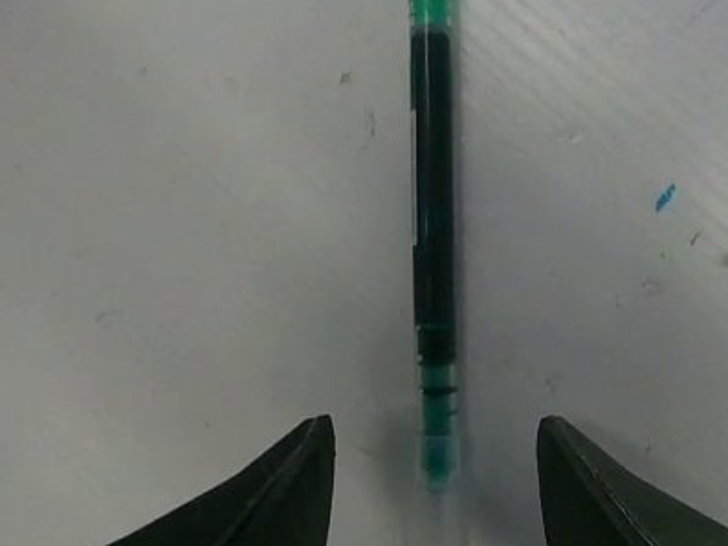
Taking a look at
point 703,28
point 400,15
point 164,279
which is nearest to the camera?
point 703,28

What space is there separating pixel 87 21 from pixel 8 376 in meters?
0.101

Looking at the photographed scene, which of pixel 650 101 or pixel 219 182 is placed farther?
pixel 219 182

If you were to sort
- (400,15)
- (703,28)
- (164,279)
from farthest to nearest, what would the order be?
1. (164,279)
2. (400,15)
3. (703,28)

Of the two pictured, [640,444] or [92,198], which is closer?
[640,444]

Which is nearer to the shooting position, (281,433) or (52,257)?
(281,433)

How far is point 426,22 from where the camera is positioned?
158 millimetres

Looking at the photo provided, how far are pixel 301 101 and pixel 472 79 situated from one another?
4.2 cm

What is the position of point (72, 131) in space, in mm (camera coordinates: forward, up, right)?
(200, 37, -76)

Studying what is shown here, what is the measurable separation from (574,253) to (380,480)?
0.239 ft

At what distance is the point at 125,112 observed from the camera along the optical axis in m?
0.194

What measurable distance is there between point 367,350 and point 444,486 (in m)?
0.038

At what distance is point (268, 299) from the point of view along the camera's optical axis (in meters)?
0.183

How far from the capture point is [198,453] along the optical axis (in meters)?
0.195

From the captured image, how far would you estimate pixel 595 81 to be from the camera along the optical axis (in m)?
0.152

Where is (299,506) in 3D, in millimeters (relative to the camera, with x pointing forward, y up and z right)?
(113, -36, -10)

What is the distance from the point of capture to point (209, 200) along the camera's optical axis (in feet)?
0.614

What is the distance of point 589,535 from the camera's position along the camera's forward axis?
0.306ft

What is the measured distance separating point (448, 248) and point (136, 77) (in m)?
0.093

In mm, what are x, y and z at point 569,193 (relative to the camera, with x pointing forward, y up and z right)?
(155, 18, 45)

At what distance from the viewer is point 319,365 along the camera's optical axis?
18.0 centimetres

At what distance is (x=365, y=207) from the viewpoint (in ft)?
0.566
